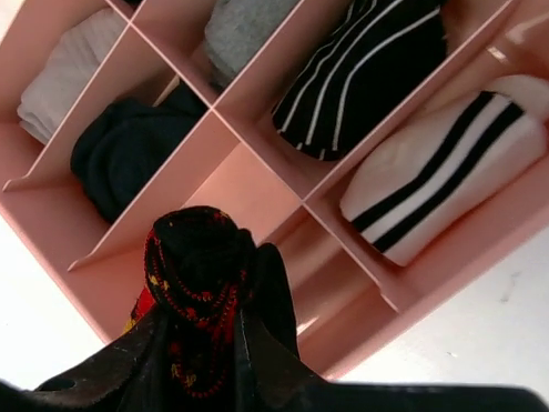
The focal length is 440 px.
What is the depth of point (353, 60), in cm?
19.0
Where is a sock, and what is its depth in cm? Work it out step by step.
Position in the image: (435, 170)
Opposite edges: (424, 117), (487, 197)
Apparent size = √((487 - 424)² + (197 - 117)²) = 102 px
Physical size ≈ 4.7 cm
Distance from the camera = focal length · physical size / apparent size = 440 · 4.7 / 102 = 20.3 cm
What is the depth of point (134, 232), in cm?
24.9
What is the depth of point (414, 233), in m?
0.20
